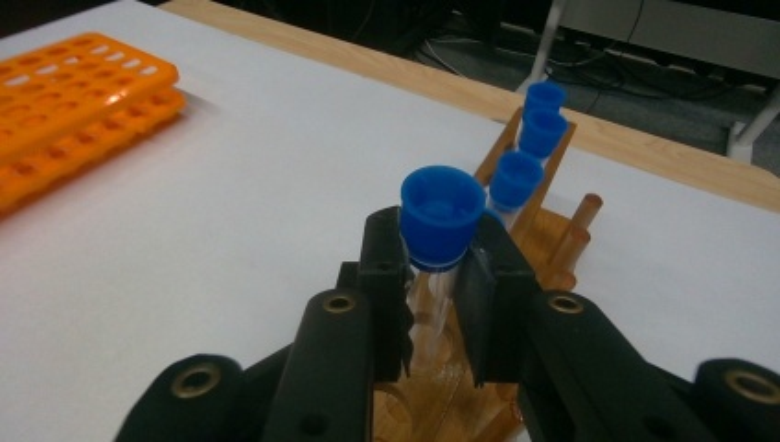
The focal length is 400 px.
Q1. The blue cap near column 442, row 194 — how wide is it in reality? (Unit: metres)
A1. 0.015 meters.

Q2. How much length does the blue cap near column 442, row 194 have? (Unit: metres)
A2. 0.023 meters.

